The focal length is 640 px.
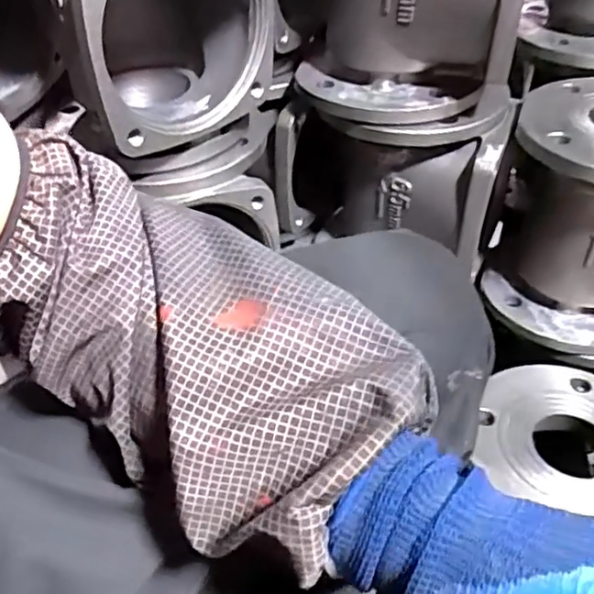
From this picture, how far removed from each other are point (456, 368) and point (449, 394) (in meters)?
0.014

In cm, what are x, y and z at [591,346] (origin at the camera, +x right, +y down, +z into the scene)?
(27.4, 4.7, 61.5)

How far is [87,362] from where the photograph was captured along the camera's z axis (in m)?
0.258

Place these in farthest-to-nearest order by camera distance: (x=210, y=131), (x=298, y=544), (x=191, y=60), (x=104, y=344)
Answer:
(x=191, y=60), (x=210, y=131), (x=104, y=344), (x=298, y=544)

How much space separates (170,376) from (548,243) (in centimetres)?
47.8

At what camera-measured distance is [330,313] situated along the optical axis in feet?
0.797

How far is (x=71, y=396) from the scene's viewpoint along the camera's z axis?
0.275 m

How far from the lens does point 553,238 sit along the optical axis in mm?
605

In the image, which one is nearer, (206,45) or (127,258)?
(127,258)

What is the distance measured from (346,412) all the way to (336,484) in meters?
0.026

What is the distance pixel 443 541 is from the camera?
199 mm

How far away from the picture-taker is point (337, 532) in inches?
8.49

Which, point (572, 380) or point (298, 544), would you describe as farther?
point (572, 380)

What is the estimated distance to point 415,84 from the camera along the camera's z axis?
566mm

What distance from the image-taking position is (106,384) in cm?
25.5

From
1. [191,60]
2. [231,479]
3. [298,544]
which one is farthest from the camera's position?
[191,60]

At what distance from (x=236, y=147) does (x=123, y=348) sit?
32.9 centimetres

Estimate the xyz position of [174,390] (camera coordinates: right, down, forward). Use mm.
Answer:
(-45, 34, 231)

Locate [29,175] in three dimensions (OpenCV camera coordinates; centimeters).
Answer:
(-10.6, -4.8, 24.6)

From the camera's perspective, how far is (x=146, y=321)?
0.248 meters

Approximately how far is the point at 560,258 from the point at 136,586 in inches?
18.96

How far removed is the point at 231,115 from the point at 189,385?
12.57 inches

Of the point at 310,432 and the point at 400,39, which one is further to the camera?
the point at 400,39
